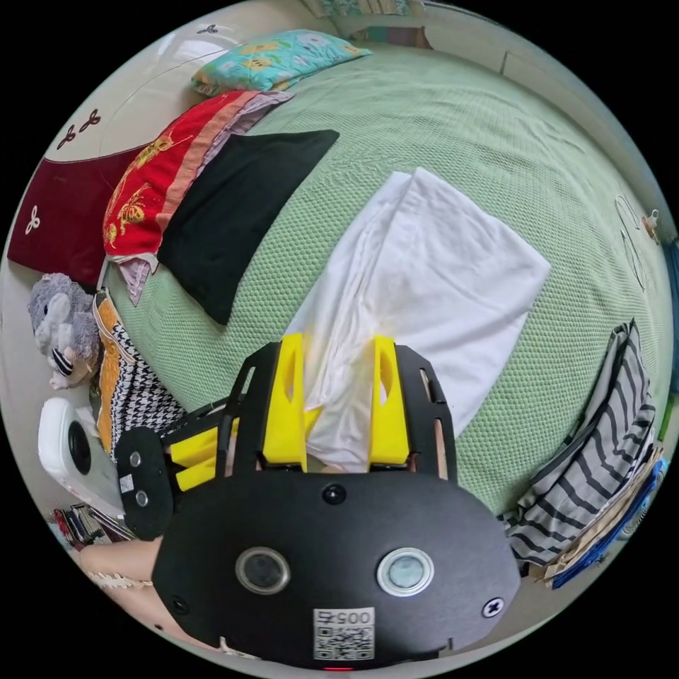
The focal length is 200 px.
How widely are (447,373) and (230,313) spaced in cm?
25.5

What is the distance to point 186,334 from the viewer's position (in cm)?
26.1

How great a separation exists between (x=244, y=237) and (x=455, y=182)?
275mm

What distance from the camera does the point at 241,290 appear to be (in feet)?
0.730

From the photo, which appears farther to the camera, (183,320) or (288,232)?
(183,320)

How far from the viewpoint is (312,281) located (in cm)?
20.2

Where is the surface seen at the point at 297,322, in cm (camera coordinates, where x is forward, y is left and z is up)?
(19.7, 4.6, 2.0)

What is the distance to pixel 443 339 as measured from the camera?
16.5cm

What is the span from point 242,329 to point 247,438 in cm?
19.2

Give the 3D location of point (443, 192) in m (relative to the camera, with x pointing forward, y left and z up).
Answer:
(0.146, -0.100, 0.148)

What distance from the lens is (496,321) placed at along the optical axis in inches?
6.00

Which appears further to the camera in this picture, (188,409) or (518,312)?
(188,409)

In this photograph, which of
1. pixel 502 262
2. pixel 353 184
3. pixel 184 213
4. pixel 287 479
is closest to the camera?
pixel 287 479

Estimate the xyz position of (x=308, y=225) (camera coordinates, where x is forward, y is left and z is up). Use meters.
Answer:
(0.205, 0.039, 0.135)

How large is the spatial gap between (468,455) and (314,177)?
15.45 inches

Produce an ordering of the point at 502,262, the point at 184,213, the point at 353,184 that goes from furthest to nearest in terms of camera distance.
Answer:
the point at 184,213, the point at 353,184, the point at 502,262

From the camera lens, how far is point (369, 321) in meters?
0.174

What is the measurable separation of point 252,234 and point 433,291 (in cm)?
22.4

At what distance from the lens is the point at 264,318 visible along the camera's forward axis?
0.217 m

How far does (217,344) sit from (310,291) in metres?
0.156

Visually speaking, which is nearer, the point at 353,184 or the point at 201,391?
the point at 353,184

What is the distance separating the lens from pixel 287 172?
213mm

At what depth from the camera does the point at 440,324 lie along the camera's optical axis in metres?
0.166
